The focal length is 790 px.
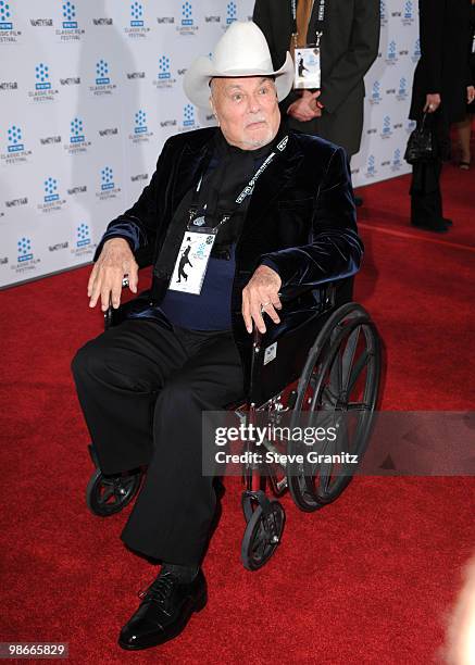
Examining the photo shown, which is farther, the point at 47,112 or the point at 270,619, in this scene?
the point at 47,112

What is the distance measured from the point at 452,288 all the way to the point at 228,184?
2.43 metres

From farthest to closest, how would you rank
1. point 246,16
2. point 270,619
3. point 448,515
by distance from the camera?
point 246,16 > point 448,515 > point 270,619

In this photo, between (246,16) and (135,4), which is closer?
(135,4)

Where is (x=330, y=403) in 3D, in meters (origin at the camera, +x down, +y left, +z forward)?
(0.21, -0.28, 2.37)

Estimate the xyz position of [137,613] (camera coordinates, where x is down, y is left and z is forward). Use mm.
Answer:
(714, 254, 2004)

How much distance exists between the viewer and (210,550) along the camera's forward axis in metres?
2.32

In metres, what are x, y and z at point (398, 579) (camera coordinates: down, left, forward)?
(0.70, -0.45, 2.22)

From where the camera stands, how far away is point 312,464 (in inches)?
90.4

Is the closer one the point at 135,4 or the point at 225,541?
the point at 225,541

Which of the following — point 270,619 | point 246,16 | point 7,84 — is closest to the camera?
point 270,619

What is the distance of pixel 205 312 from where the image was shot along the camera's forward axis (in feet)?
7.42

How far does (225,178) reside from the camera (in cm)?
235

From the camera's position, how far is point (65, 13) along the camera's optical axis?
13.8ft

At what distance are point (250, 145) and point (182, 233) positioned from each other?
1.07 feet

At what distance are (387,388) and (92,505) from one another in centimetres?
142

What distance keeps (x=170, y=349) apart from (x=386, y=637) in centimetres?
97

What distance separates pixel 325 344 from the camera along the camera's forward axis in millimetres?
2229

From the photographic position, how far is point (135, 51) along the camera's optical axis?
4.63 m

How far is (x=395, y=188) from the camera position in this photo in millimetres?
6711

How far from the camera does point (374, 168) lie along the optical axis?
6875mm

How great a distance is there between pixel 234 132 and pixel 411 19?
5156 mm

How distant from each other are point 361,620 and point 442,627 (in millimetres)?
209
